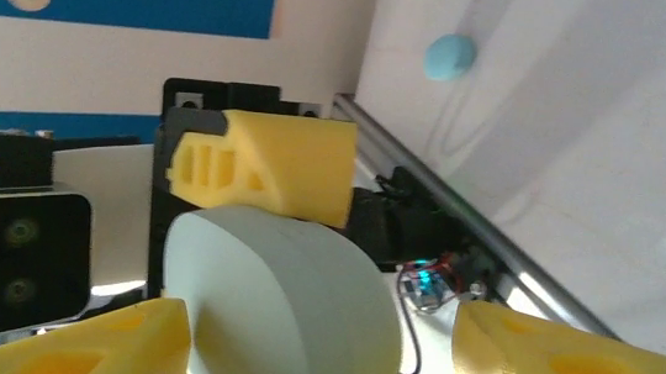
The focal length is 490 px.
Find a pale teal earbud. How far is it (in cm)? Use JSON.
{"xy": [452, 56], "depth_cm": 49.0}
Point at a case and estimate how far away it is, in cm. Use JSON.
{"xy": [286, 312], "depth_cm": 7.6}
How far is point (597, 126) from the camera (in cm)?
37.1
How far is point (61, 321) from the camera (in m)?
0.148
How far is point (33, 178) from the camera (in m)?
0.151
